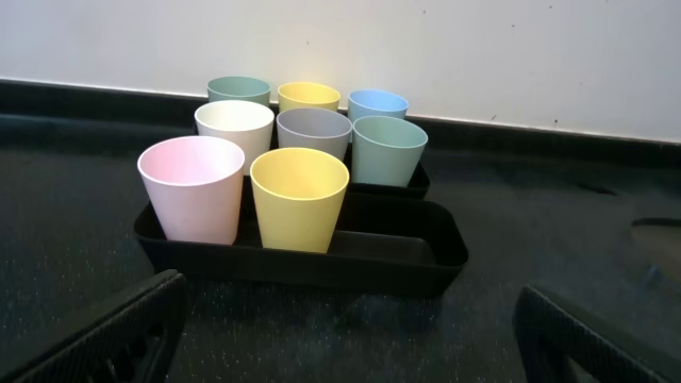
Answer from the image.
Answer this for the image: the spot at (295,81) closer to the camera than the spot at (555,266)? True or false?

False

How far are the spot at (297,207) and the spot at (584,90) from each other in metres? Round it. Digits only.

0.50

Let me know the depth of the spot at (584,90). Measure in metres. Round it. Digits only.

0.50

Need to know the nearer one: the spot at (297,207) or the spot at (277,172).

spot at (297,207)

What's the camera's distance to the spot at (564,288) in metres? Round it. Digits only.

0.31

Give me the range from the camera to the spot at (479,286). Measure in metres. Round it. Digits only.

0.30

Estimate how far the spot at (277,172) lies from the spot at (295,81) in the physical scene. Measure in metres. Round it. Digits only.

0.22

